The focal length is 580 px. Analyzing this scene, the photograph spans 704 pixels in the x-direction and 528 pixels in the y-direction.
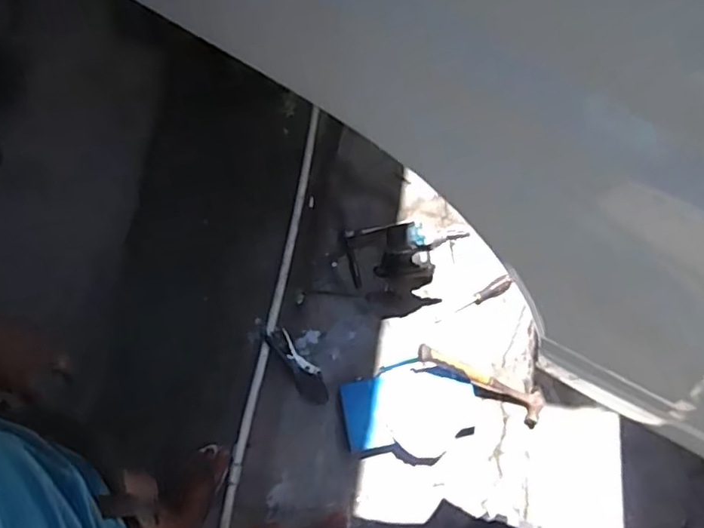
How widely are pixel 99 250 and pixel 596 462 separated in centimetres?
129.7

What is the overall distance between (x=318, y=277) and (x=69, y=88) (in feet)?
2.78

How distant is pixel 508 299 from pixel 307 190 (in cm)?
57.0

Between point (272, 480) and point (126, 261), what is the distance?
646mm

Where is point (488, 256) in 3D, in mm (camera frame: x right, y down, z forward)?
(338, -19, 1413)

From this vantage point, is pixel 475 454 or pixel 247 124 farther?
pixel 247 124

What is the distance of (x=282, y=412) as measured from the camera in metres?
1.33

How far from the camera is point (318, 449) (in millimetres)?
1301

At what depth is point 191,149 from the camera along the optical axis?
158.8 cm

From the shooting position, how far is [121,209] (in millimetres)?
1529

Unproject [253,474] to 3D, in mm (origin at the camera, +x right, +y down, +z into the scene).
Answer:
(-215, 461, 1284)

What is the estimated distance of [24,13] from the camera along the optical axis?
158.8 cm

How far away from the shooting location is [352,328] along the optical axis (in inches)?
55.10

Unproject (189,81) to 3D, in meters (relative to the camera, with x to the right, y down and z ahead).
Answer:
(-0.447, -0.504, 1.629)

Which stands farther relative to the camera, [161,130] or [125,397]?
[161,130]

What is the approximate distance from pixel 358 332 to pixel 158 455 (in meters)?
0.52

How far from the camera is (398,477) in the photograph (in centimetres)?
129.0

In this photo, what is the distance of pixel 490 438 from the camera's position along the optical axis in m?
1.30

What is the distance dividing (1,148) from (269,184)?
26.41 inches

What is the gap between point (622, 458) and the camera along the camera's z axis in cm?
128.8
